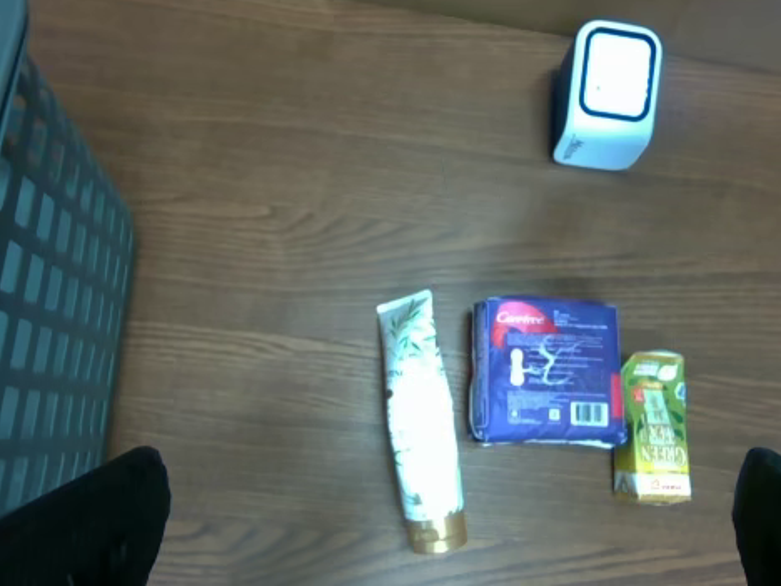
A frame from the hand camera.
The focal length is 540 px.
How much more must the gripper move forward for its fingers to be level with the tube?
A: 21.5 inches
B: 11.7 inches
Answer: B
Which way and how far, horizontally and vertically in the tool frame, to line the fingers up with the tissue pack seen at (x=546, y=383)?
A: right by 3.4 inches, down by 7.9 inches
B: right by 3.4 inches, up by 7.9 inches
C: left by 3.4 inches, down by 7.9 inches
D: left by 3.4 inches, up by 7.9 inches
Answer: A
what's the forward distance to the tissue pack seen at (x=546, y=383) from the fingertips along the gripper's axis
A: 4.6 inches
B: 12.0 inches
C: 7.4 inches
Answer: B
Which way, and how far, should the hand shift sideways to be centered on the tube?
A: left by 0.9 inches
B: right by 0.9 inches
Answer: A
